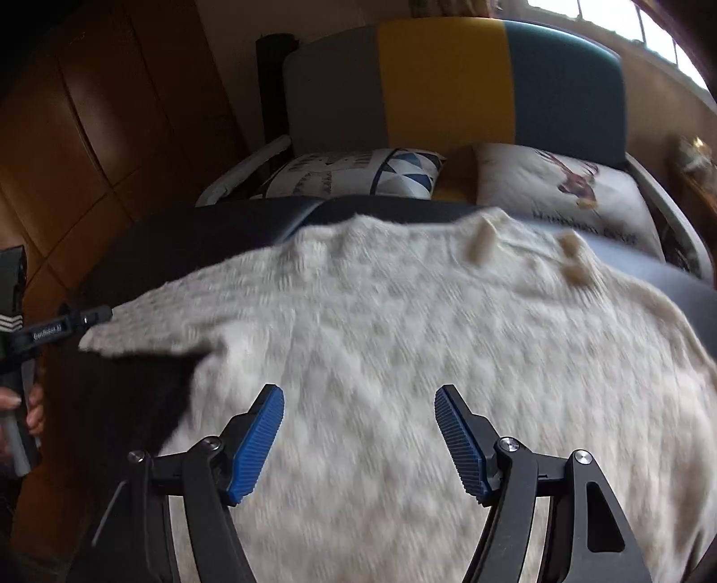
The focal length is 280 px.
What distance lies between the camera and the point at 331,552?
0.108 m

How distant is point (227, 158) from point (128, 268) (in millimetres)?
1081

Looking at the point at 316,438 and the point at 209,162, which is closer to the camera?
the point at 316,438

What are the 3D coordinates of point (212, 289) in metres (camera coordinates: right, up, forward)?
(-0.155, 0.027, 0.276)

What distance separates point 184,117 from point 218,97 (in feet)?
0.785

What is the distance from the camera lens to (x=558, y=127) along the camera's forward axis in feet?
1.535

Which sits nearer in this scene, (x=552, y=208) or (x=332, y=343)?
(x=332, y=343)

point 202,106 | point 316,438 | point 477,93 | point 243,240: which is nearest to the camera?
point 316,438

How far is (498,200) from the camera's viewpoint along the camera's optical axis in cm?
50.1

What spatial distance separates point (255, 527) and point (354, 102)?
96.7 centimetres

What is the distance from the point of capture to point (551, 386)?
0.454ft

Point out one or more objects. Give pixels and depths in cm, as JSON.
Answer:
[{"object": "sweater", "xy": [403, 358], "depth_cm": 17.6}]

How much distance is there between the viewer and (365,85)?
629 mm

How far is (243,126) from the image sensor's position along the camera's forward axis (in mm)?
1168

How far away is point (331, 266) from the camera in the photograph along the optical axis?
24.4cm

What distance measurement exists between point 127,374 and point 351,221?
0.311 metres

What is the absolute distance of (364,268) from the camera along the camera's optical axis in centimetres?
23.5

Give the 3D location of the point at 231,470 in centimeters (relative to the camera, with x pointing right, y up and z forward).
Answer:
(-3.4, -4.3, 6.3)
